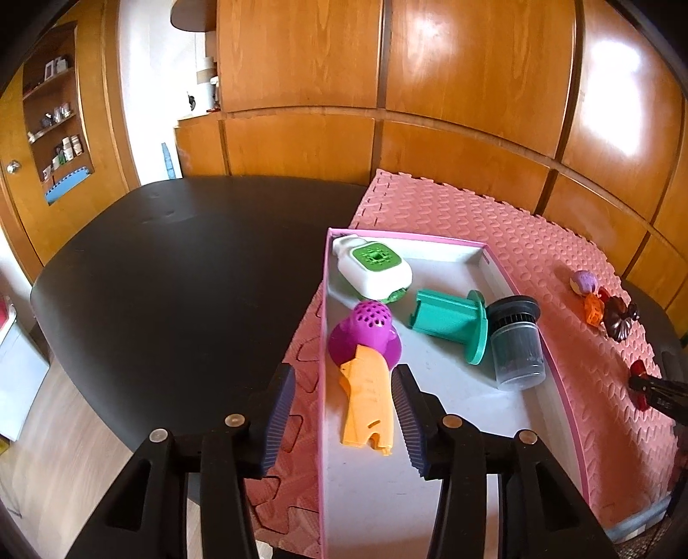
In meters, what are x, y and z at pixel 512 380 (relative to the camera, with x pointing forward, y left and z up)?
(0.166, -0.130, -0.062)

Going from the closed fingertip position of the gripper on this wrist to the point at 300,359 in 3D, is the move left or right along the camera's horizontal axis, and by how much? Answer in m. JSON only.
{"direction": "left", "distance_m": 0.032}

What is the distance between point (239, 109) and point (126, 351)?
562 mm

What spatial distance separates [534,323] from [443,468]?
6.68 inches

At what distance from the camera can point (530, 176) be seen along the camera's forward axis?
0.404m

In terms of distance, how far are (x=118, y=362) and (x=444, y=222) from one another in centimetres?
46.3

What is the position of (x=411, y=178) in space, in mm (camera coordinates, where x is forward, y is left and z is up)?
(479, -139, 245)

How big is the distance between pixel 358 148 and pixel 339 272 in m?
0.376

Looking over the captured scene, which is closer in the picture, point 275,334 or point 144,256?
point 275,334

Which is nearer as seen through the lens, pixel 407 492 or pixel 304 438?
pixel 407 492

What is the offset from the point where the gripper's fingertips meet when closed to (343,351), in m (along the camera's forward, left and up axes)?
(0.057, -0.001, -0.002)

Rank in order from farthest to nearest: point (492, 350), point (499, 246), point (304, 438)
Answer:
point (499, 246), point (492, 350), point (304, 438)

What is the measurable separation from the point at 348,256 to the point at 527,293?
0.771 feet

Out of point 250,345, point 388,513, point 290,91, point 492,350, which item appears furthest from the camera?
point 290,91

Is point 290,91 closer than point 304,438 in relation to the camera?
No

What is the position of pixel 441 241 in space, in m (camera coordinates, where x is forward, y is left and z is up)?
(0.276, -0.111, 0.065)

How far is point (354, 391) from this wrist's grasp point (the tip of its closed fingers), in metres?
0.029

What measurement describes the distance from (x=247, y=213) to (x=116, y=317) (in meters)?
0.270

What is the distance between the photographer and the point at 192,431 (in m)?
0.163

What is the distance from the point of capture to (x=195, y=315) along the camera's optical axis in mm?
249

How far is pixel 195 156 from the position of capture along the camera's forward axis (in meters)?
0.590

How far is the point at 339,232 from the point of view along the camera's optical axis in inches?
10.31

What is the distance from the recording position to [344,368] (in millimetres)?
161

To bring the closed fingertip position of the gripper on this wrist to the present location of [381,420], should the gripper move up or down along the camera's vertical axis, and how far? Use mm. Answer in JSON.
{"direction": "down", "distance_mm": 35}

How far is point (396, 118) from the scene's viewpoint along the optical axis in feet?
1.389

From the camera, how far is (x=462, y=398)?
0.177 metres

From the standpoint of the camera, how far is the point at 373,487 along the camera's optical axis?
0.436 ft
